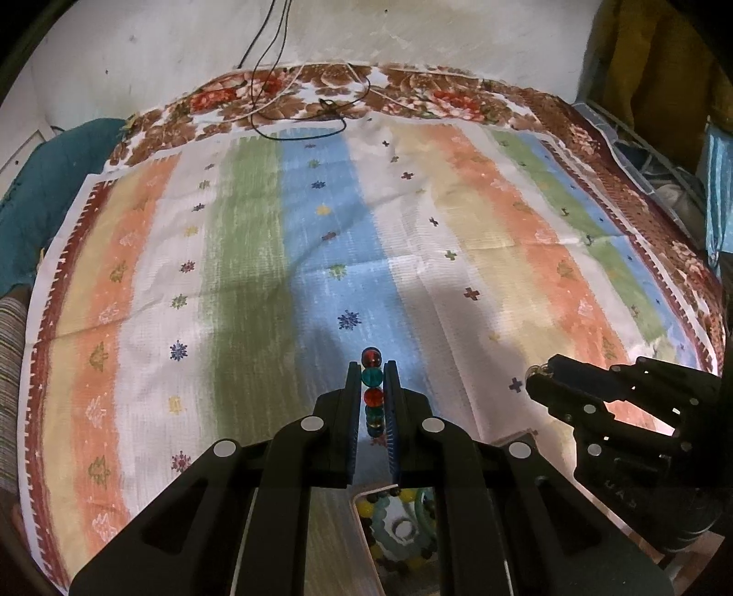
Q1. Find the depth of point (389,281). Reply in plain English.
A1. Point (389,281) sits 30.8 cm from the camera.

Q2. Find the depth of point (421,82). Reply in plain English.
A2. Point (421,82) sits 62.3 cm from the camera.

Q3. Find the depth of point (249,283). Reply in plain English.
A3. Point (249,283) sits 29.3 cm from the camera.

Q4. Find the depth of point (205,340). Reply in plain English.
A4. Point (205,340) sits 25.1 cm from the camera.

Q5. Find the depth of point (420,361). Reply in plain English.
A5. Point (420,361) sits 26.5 cm from the camera.

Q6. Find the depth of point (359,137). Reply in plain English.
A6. Point (359,137) sits 48.0 cm from the camera.

